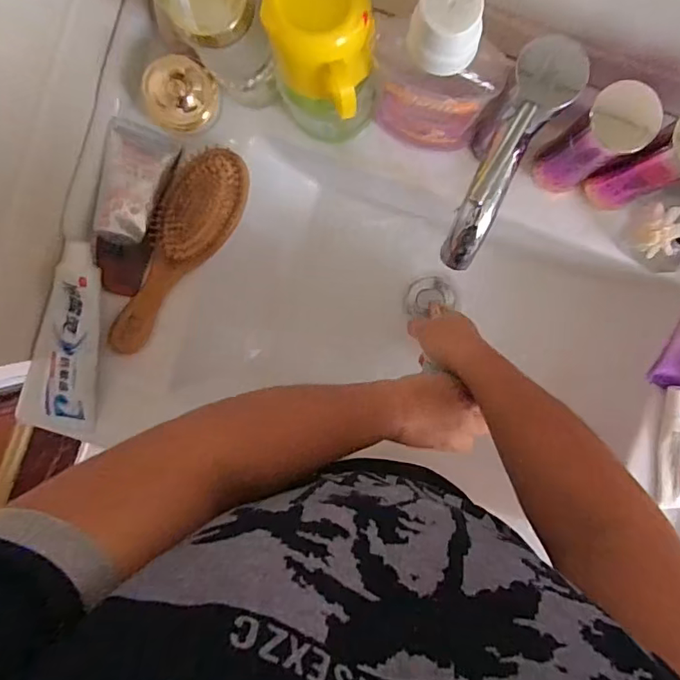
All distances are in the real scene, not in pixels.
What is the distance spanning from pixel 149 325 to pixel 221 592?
1.227 ft

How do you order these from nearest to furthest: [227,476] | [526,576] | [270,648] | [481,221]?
[270,648], [526,576], [227,476], [481,221]

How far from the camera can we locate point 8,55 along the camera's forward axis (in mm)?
390

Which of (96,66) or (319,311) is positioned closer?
(96,66)

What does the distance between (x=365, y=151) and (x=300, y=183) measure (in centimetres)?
10.2

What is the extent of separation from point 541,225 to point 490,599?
0.437 meters

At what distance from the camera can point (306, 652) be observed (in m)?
0.193

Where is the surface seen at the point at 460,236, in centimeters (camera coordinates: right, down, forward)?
(9.6, -8.2, 39.5)

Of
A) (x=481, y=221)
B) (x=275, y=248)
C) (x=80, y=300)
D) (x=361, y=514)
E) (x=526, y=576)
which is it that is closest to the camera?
(x=526, y=576)

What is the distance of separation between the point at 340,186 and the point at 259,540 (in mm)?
450

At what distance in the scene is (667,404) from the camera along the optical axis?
1.590 ft

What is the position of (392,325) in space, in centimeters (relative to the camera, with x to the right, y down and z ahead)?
(7.1, -2.1, 67.2)

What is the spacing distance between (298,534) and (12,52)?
0.401m

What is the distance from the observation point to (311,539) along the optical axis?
0.233 m

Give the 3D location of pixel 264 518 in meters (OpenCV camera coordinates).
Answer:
(-0.033, 0.081, 0.242)

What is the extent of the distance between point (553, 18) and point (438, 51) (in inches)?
6.51

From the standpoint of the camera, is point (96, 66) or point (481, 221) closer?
point (481, 221)

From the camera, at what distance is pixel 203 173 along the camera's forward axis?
1.627ft

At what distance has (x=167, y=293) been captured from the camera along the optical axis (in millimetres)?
526

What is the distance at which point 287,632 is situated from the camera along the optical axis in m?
0.195

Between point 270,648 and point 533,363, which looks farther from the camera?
point 533,363

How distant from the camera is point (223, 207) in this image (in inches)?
19.71

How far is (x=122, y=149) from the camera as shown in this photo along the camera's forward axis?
0.492 metres
